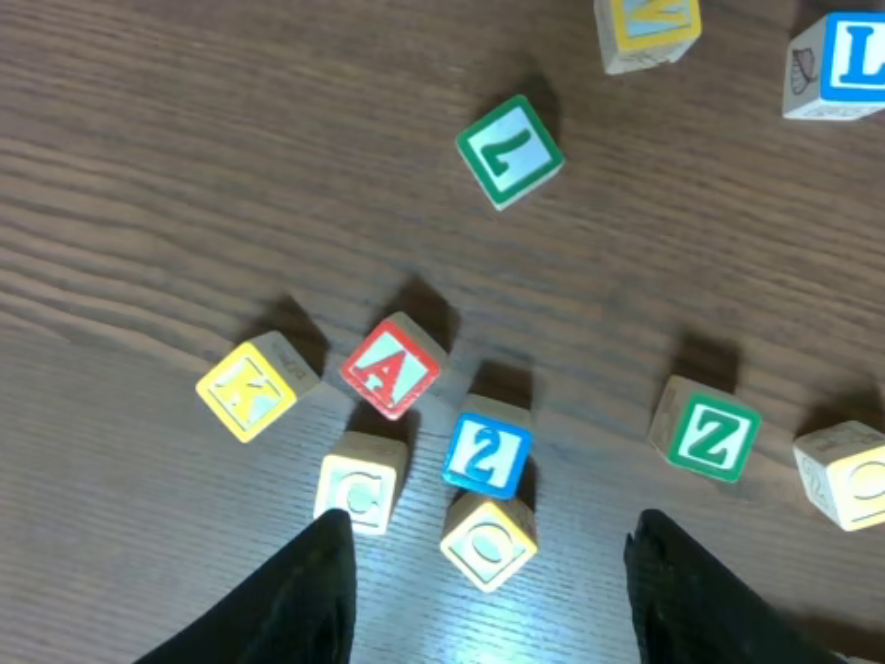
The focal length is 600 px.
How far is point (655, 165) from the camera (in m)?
0.245
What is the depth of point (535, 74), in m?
0.241
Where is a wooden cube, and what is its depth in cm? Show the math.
Pixel: (849, 460)
Endpoints: (840, 424), (871, 524)
Span in pixels = sqrt((871 - 840)**2 + (524 - 424)**2) = 105 px
Real span ~ 4.1 cm
Distance from the camera = focal length * real span / span in pixels = 600 * 4.1 / 105 = 23.4 cm
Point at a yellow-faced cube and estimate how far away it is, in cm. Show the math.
Pixel: (489, 535)
Endpoints: (457, 501), (521, 565)
Span in pixels = sqrt((521 - 457)**2 + (565 - 501)**2) = 91 px
Real span ~ 3.6 cm
Distance from the camera = focal length * real span / span in pixels = 600 * 3.6 / 91 = 23.7 cm
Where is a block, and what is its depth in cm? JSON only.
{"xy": [849, 58], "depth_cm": 20.9}
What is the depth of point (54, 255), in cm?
25.8
